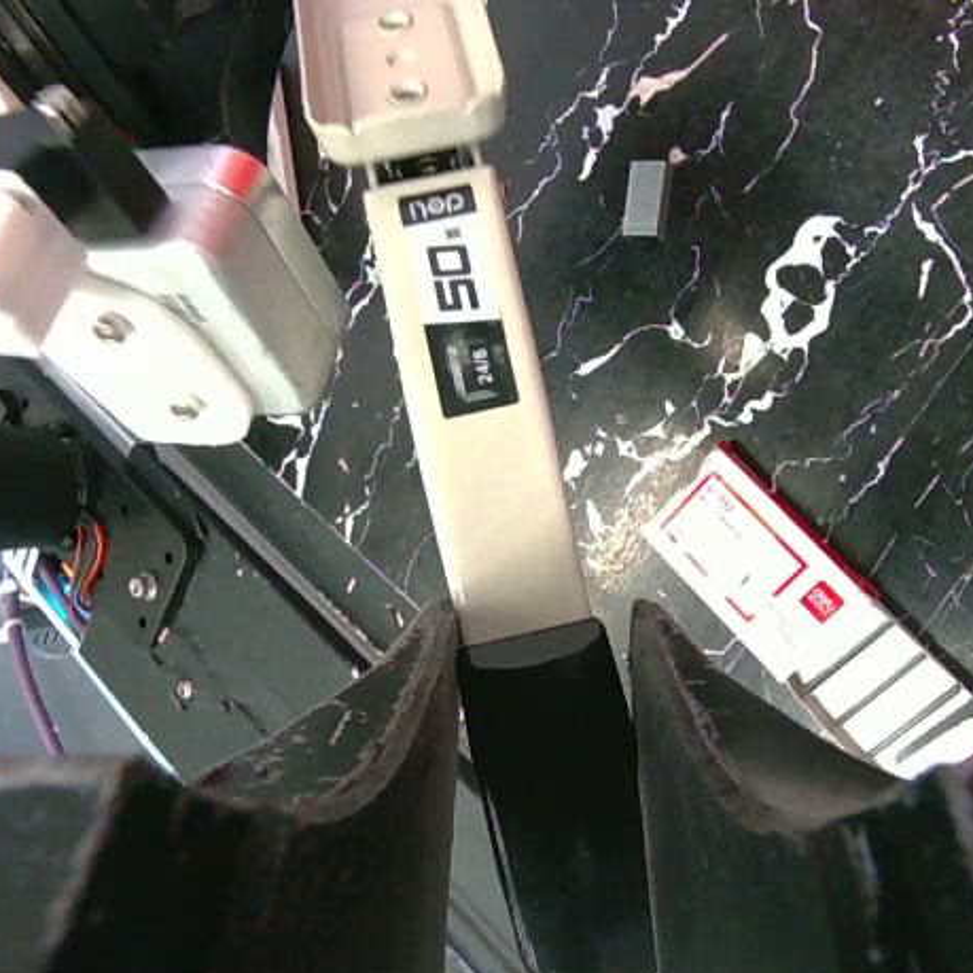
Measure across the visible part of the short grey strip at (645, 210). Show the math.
Real size ≈ 2.5 cm
Endpoints: (642, 238), (652, 160)
Apparent size = √((652 - 642)² + (238 - 160)²) = 79 px
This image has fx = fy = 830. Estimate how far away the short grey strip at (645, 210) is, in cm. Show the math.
Distance from the camera = focal length · real size / apparent size = 830 · 2.5 / 79 = 26.3 cm
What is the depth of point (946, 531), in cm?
24.3
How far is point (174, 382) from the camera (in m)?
0.139
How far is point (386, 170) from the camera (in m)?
0.142
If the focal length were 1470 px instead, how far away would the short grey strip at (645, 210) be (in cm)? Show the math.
Distance from the camera = focal length · real size / apparent size = 1470 · 2.5 / 79 = 46.5 cm
